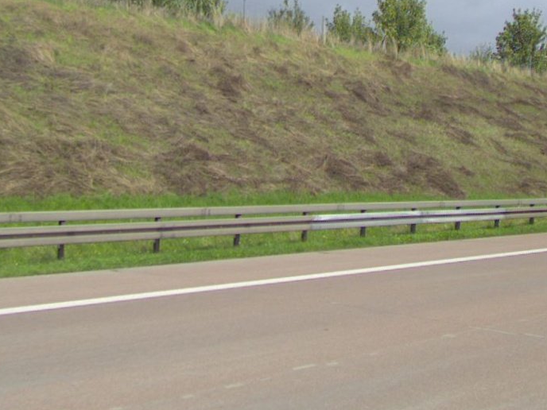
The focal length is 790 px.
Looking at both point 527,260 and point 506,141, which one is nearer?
point 527,260

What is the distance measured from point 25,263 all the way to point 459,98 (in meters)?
30.7

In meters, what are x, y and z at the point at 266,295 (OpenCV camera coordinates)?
(-0.10, 1.10, 10.11)

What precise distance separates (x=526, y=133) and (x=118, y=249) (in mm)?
27883

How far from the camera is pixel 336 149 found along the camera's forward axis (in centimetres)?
2727

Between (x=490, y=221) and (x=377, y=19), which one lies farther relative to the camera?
(x=377, y=19)

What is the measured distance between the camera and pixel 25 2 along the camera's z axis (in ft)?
86.7

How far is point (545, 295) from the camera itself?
1026 cm

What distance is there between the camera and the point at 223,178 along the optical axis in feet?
71.9

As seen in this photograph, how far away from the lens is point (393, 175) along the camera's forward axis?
1080 inches

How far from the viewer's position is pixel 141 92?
24.3 m

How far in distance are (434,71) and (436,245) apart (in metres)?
26.1

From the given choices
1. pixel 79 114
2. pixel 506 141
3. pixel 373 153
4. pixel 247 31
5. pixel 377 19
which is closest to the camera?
pixel 79 114

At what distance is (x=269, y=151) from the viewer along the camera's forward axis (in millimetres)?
24916

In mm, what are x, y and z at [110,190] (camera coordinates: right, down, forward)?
(-3910, -347, 18757)

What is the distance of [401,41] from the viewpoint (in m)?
50.6

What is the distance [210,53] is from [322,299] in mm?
20260

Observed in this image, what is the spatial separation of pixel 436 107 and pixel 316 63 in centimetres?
634

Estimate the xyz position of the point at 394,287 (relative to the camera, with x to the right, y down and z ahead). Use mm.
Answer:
(1647, 1072, 10922)

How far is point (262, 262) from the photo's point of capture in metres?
13.9

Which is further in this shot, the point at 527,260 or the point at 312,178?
the point at 312,178

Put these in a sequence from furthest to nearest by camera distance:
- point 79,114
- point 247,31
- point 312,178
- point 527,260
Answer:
point 247,31, point 312,178, point 79,114, point 527,260

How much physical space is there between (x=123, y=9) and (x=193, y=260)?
60.4 feet
